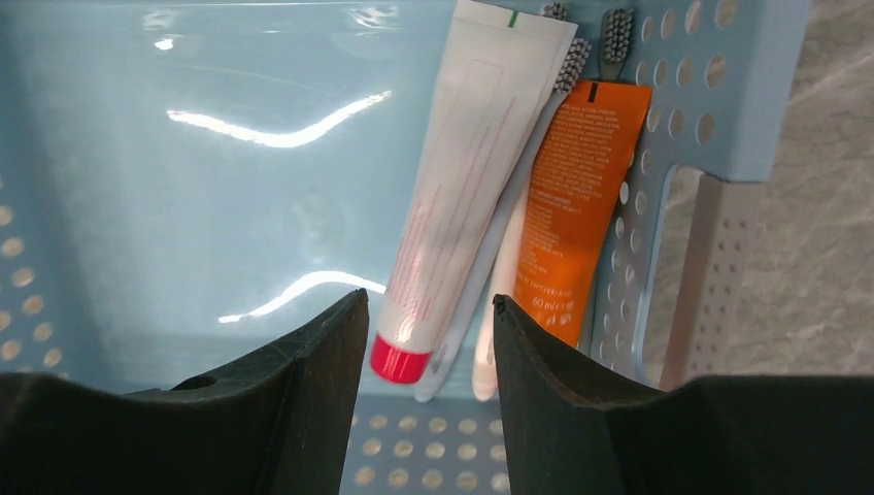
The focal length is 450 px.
Along the approach vector, what's the offset from the TCP to the orange tube at pixel [586, 150]?
=> about 5.6 cm
Where does the light-blue perforated plastic basket at pixel [213, 123] sit, left or right, with respect to the gripper?
=> left
Does the end effector have to travel left to line up with the orange tube at pixel [586, 150]?
=> no
How far in the gripper's pointing direction does the light-blue perforated plastic basket at pixel [213, 123] lie beyond the fingertips?
=> about 8.7 cm
